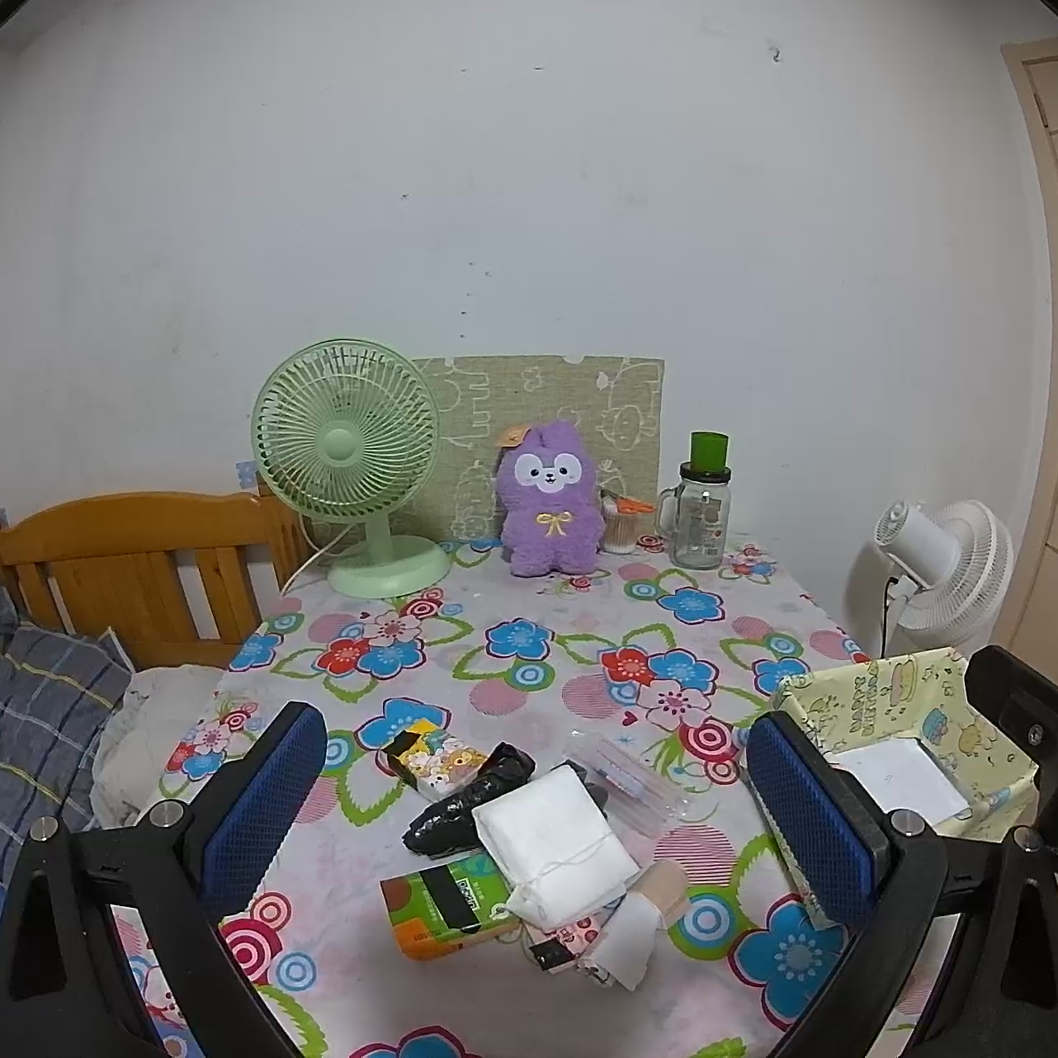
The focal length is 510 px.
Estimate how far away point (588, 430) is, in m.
0.750
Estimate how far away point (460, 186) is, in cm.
57.9
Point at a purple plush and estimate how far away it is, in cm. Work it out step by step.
Position in the image: (549, 474)
Opposite edges: (503, 503), (597, 494)
Apparent span = sqrt((597 - 503)^2 + (503 - 494)^2) = 94 px
Physical span: about 12.9 cm
Depth = focal length * physical span / apparent span = 510 * 12.9 / 94 = 70.0 cm
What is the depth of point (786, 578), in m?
0.661
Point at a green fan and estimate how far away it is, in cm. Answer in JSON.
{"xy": [347, 411], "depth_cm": 49.1}
